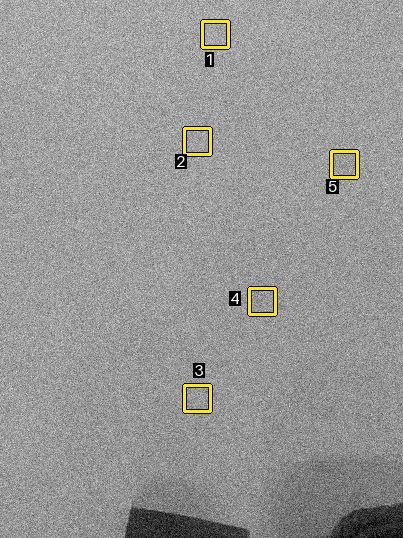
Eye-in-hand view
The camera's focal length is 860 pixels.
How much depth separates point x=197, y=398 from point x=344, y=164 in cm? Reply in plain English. I'd say 12.1 cm.
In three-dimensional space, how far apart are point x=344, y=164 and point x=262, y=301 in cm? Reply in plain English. About 14.0 cm apart.
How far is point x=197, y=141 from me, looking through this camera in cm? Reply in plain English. 54.6 cm, roughly.
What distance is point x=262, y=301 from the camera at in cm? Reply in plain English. Point x=262, y=301 sits about 56.9 cm away.
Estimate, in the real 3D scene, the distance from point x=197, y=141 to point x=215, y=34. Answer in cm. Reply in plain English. They're about 7.5 cm apart.
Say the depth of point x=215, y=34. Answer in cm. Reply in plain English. Approximately 56.7 cm.
